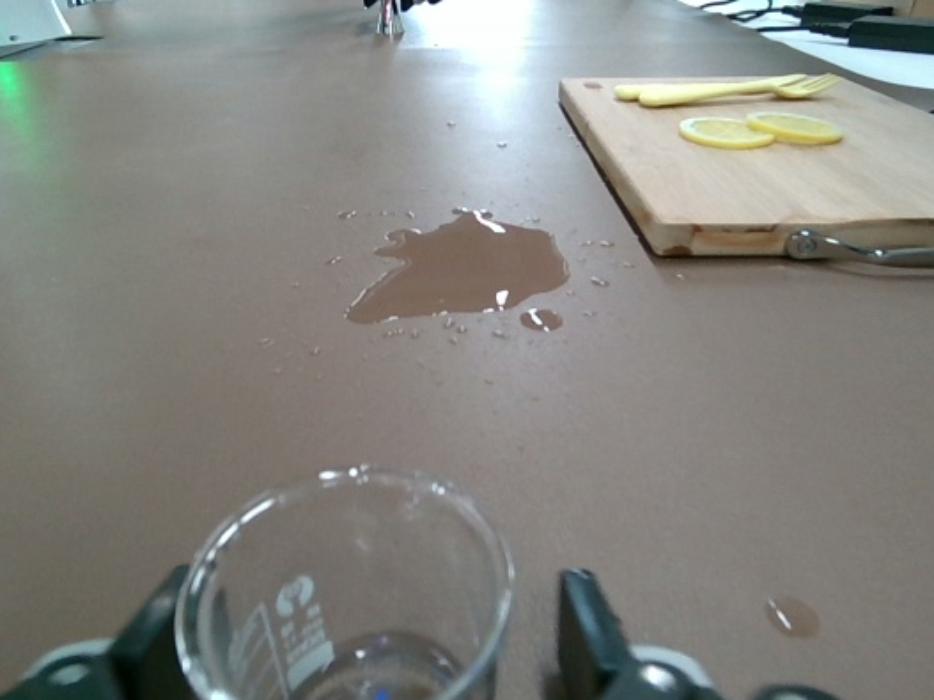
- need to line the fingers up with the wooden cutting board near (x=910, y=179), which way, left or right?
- Right, as far as I can tell.
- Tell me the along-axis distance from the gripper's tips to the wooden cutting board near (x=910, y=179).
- Still 210 mm.
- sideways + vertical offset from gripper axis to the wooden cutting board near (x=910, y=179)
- Move 265 mm right and 122 mm up.
